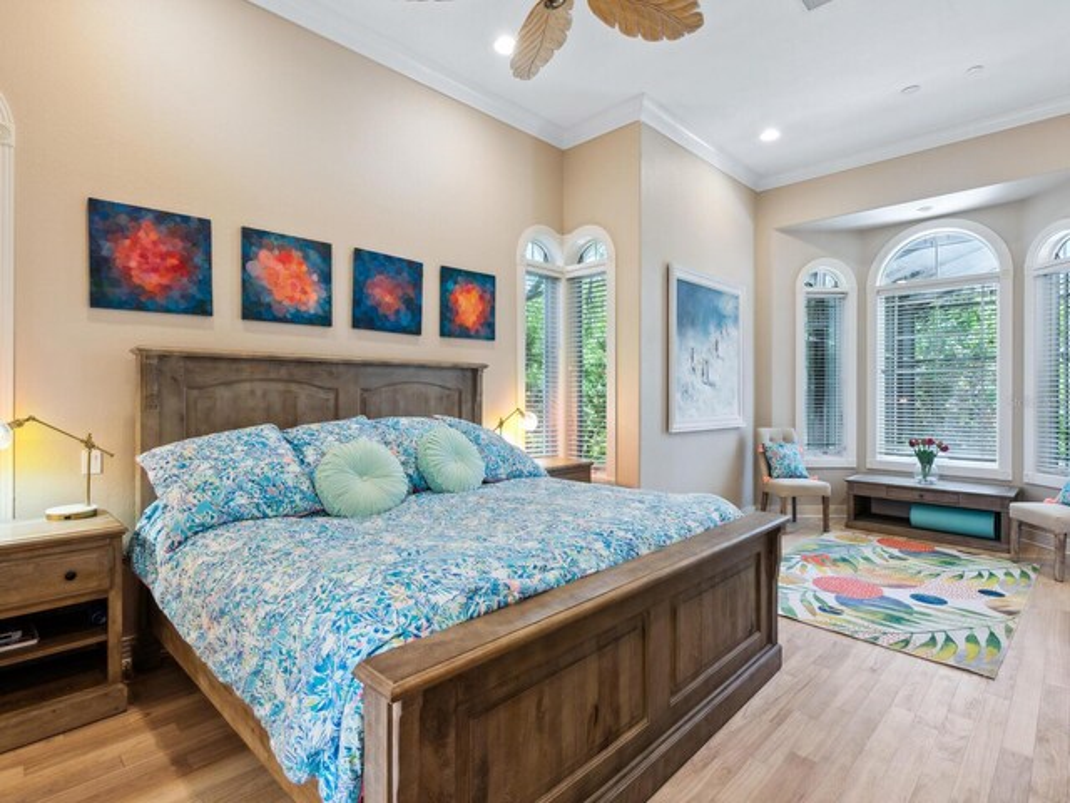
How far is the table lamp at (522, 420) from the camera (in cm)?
420.9
